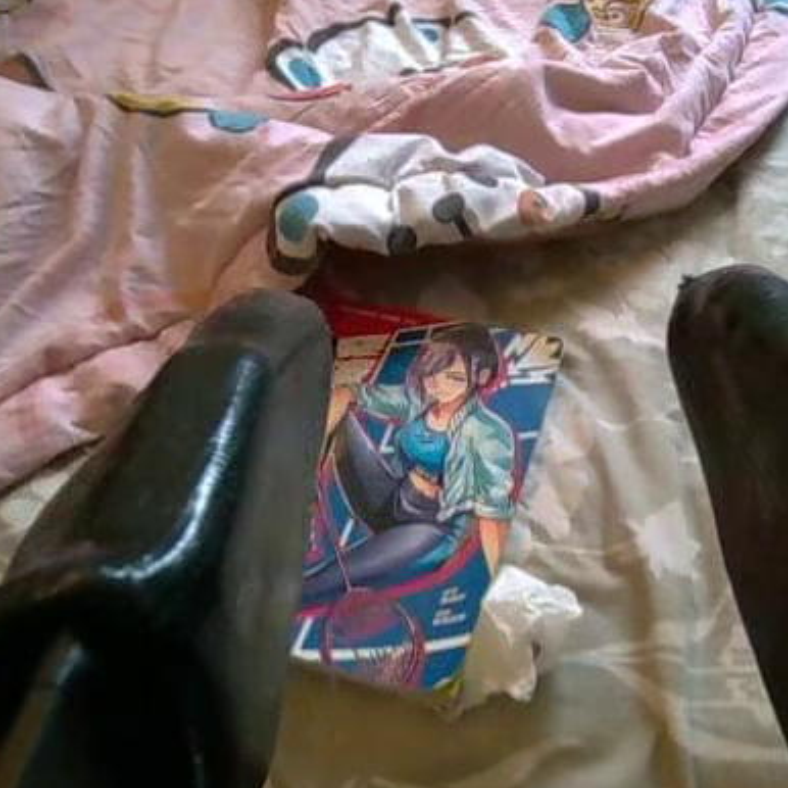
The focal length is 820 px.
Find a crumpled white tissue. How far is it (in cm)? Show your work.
Pixel: (509, 635)
Edge pixels: (474, 637), (548, 667)
Apparent span = sqrt((548 - 474)^2 + (667 - 637)^2) = 80 px
True span: about 3.2 cm
Depth = focal length * true span / apparent span = 820 * 3.2 / 80 = 32.8 cm
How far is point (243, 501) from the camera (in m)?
0.063
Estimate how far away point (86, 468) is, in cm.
6.4
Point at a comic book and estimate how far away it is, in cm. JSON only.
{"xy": [427, 493], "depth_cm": 39.3}
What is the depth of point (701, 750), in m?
0.332
